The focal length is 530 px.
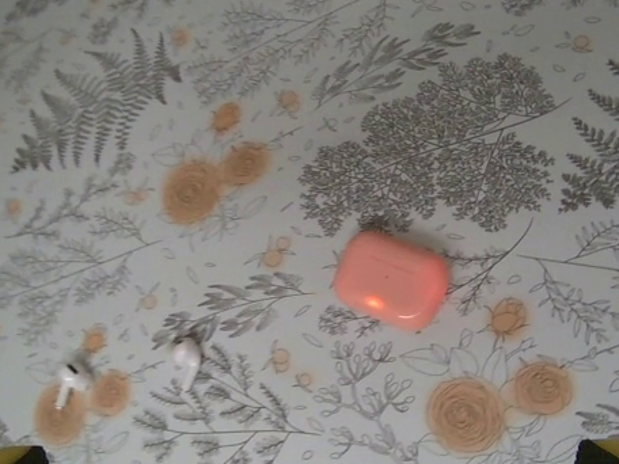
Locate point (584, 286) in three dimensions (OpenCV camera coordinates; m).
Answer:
(0.142, 0.028, 0.271)

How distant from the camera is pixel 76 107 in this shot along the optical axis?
411 millimetres

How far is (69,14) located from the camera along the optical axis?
43.9cm

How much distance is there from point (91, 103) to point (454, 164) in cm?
27.4

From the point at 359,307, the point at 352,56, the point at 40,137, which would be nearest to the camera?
the point at 359,307

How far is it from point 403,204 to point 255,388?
0.139 meters

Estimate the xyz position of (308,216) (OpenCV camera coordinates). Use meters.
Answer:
(-0.001, -0.009, 0.328)

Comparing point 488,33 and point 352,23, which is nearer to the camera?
point 488,33

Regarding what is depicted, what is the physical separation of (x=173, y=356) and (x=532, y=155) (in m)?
0.245

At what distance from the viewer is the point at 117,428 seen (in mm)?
329

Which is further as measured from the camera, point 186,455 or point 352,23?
point 352,23

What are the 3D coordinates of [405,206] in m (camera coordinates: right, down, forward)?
(0.056, -0.014, 0.311)

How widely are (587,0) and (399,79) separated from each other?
0.113 metres

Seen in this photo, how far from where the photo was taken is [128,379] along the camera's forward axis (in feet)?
1.103

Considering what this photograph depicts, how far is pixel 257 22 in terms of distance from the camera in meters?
0.379

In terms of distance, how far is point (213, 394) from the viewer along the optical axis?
316 mm

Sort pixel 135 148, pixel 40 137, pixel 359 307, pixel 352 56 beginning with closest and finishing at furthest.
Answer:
pixel 359 307 → pixel 352 56 → pixel 135 148 → pixel 40 137

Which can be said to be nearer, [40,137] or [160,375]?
[160,375]

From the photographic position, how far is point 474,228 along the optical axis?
0.970ft

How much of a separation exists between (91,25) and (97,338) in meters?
0.250

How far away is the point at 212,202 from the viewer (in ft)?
1.154

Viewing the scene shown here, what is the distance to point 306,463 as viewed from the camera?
0.947ft

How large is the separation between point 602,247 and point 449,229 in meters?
0.078
